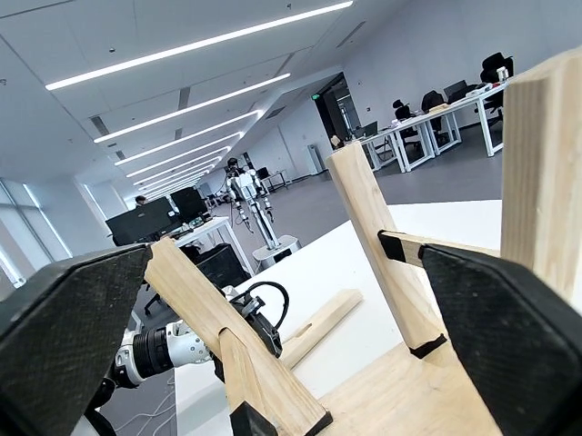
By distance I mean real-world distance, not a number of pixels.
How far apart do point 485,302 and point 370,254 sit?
206mm

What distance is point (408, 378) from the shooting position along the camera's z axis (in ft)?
0.822

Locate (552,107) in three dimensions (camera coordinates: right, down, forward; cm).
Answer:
(7.2, -3.5, 7.5)

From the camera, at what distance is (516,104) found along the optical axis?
0.087 m

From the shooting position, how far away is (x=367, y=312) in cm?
40.9

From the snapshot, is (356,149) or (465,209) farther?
(465,209)

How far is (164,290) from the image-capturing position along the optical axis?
22.9 centimetres

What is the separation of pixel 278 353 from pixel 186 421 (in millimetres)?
226

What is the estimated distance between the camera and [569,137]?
0.258 feet

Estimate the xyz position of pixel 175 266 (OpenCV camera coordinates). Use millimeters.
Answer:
(-95, 26, 236)

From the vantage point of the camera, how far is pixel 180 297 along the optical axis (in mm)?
233

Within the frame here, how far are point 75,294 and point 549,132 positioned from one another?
0.132m

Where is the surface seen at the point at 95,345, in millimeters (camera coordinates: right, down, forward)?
(-48, 28, 70)

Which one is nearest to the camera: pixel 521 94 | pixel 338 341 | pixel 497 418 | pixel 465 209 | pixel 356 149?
pixel 497 418

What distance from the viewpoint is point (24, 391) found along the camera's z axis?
4.9 centimetres

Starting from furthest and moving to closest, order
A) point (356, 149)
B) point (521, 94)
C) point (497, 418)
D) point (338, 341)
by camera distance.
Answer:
point (338, 341), point (356, 149), point (521, 94), point (497, 418)

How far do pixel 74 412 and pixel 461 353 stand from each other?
9.6 centimetres

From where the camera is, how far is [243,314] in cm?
28.6

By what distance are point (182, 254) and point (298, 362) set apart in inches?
9.25

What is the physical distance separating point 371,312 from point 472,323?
35.9 cm

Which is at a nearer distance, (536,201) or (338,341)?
(536,201)

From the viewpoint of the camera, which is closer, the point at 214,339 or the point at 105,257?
the point at 105,257

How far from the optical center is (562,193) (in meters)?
0.085
